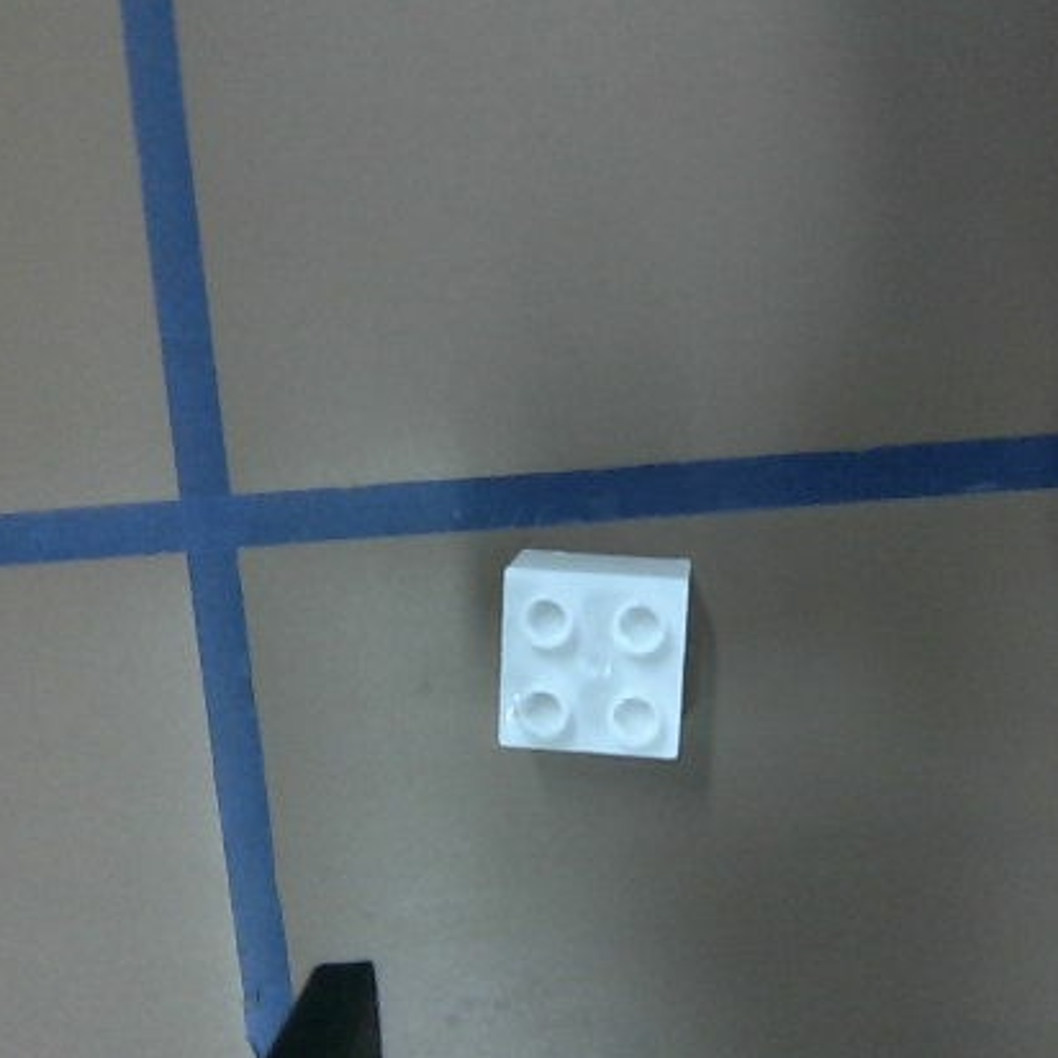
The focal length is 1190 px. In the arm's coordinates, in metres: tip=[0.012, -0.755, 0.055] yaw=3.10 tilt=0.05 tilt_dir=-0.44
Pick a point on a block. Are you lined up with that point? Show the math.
Block: at (591, 679)
Going straight down, the gripper lands at: (724, 819)
Error right in the image ≈ -0.022 m
Error up in the image ≈ 0.032 m
Image right, in the arm's axes = (cos(yaw), sin(yaw)) = (cos(3.10), sin(3.10)) = (-0.999, 0.042)
Image up, in the arm's axes = (-sin(yaw), cos(yaw)) = (-0.042, -0.999)
Move = error right × image right + error up × image up = -0.022 × (-0.999, 0.042) + 0.032 × (-0.042, -0.999) = (0.021, -0.033) m
New position = tip + move = (0.012, -0.755) + (0.021, -0.033) = (0.033, -0.788) m
Length of the move = √(0.021² + (-0.033)²) = 0.039 m
Lined up (within 0.02 m)? 0.039 ≥ 0.02, so no
